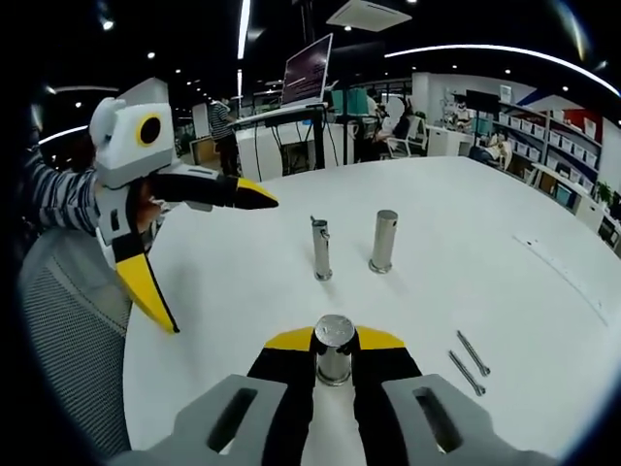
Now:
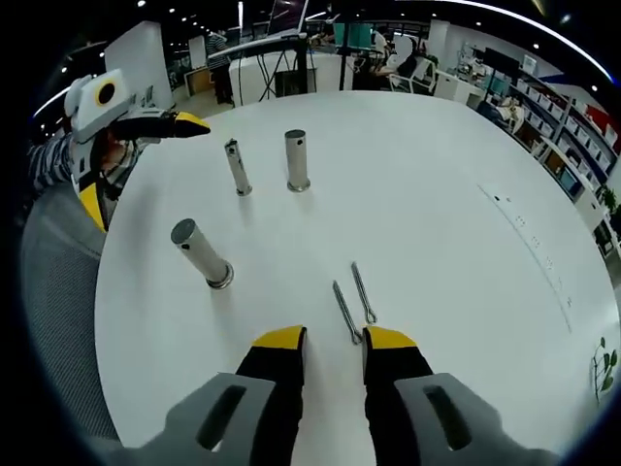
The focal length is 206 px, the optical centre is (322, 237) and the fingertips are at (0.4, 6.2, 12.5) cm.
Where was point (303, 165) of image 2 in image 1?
[389, 246]
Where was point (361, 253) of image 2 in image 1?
[460, 321]
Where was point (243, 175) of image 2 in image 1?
[325, 258]
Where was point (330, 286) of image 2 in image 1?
[447, 355]
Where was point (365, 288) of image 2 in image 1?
[474, 350]
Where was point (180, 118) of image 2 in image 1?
[243, 186]
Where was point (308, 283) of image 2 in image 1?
[427, 359]
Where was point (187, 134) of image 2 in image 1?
[250, 205]
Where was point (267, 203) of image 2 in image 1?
[354, 287]
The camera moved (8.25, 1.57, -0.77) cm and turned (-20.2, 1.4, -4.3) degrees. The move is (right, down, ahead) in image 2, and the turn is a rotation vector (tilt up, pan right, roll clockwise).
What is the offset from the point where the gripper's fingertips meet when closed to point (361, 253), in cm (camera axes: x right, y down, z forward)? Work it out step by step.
Same point in image 1: (460, 321)
Lens distortion: too large to triangulate
Depth: about 17.3 cm
Right of the camera = (x - centre x) * depth / focal length = (361 - 322) * 17.3 / 206 = 3.3 cm
Down from the camera = (y - centre y) * depth / focal length = (253 - 237) * 17.3 / 206 = 1.3 cm
Offset = (right, down, depth) - fingertips = (3.3, 1.3, 17.3) - (0.4, 6.2, 12.5) = (2.9, -4.9, 4.8) cm
Between the fingers? no
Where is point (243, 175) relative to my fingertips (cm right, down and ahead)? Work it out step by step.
Same point in image 1: (325, 258)
Lens distortion: too large to triangulate
Depth: about 19.4 cm
Right of the camera: about -8.2 cm
Down from the camera: about -6.4 cm
Offset = (right, down, depth) - fingertips = (-8.2, -6.4, 19.4) - (0.4, 6.2, 12.5) = (-8.6, -12.6, 6.9) cm
Between the fingers? no
